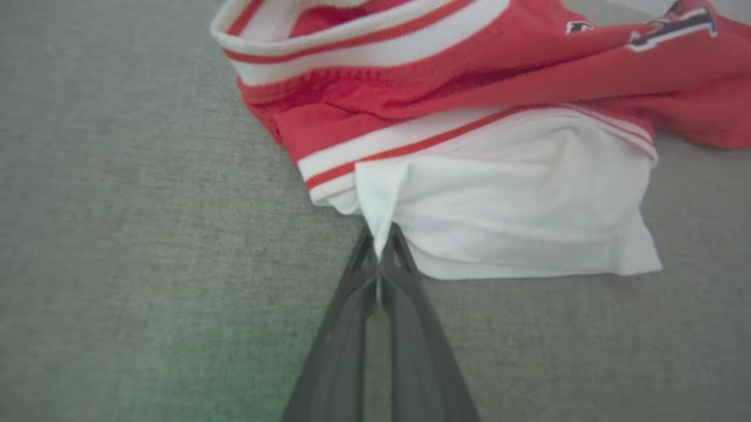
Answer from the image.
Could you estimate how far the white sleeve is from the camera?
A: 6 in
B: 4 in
B: 4 in
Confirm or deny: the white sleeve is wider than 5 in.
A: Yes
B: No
B: No
